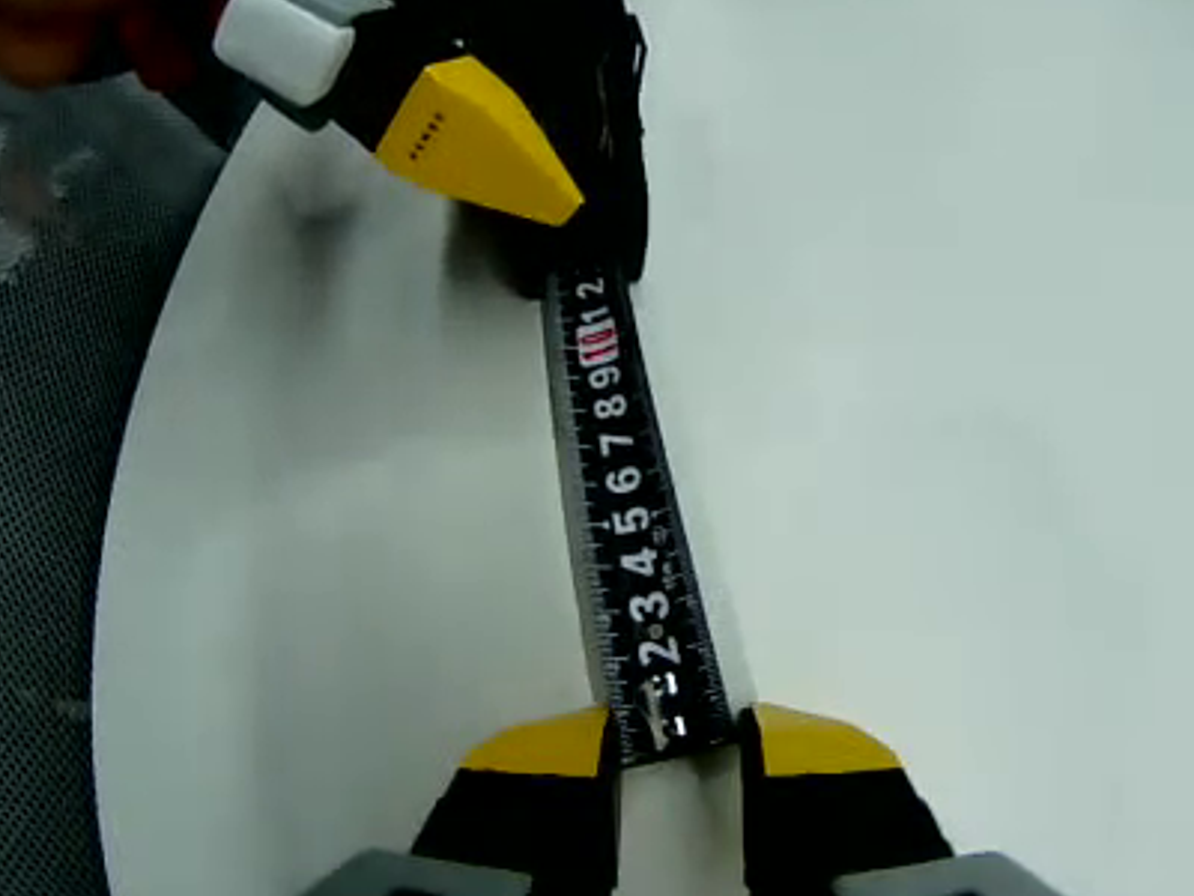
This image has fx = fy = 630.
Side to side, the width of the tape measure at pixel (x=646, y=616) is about 2.5 cm.
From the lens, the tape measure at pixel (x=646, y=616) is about 12.4 cm away.
